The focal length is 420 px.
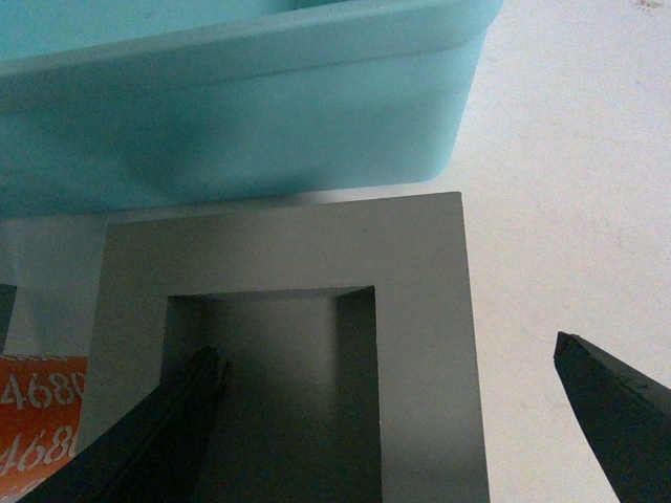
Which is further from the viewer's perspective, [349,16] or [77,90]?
[77,90]

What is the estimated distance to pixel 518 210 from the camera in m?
0.169

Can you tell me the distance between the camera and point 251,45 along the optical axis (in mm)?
90

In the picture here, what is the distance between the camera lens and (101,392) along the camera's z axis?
0.097 m

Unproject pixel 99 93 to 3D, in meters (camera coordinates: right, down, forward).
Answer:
(-0.060, -0.042, 0.105)

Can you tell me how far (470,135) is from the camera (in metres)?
0.181

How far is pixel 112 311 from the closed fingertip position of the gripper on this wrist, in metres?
0.063

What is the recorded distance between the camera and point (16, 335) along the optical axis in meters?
0.204

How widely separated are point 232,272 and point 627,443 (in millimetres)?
88

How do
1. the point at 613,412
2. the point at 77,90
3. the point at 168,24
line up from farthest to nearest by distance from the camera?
the point at 168,24 > the point at 77,90 > the point at 613,412

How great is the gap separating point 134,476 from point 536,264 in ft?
0.493

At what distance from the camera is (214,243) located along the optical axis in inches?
3.97

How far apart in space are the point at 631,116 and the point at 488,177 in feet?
0.204

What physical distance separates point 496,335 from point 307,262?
98mm

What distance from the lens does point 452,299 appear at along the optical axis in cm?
8.7

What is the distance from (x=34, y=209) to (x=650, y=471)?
24.4 centimetres

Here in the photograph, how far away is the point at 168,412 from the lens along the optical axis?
7.6 centimetres

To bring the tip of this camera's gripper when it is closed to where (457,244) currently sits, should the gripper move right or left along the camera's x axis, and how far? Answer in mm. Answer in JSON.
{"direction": "right", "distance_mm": 18}

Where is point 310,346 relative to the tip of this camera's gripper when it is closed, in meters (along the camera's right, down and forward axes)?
(-0.014, 0.000, 0.002)

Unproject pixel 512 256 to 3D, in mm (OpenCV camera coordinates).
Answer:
(70, 0, 165)

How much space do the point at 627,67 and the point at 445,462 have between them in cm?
18.4

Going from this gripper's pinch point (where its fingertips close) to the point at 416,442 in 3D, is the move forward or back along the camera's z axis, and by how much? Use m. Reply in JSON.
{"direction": "back", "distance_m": 0.020}

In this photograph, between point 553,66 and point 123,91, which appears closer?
point 123,91

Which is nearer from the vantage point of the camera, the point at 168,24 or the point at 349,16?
the point at 349,16

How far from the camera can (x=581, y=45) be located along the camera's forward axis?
18.1 cm

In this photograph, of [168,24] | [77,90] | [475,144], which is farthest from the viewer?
[168,24]

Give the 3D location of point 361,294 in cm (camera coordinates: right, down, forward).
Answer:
(0.6, 0.9, 9.8)
